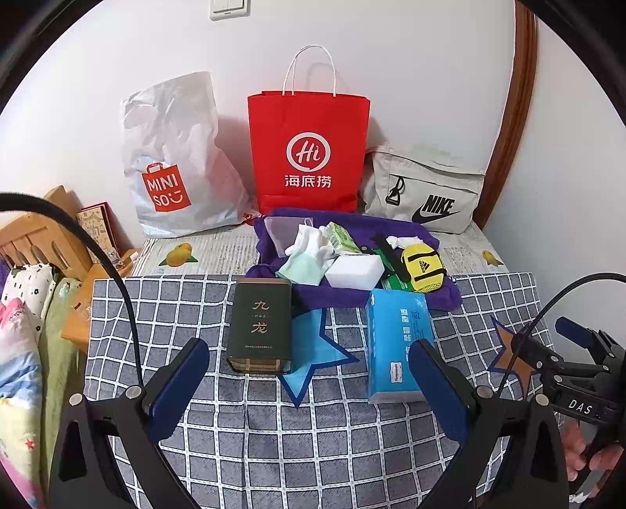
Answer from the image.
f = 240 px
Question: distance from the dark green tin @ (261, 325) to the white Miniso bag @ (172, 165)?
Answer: Close to 0.305 m.

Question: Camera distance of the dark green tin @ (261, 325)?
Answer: The dark green tin @ (261, 325) sits about 0.284 m away.

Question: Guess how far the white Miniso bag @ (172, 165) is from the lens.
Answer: Maybe 0.332 m.

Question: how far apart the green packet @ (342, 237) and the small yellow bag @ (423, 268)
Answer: About 0.159 m.

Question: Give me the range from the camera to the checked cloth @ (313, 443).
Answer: Around 0.240 m.

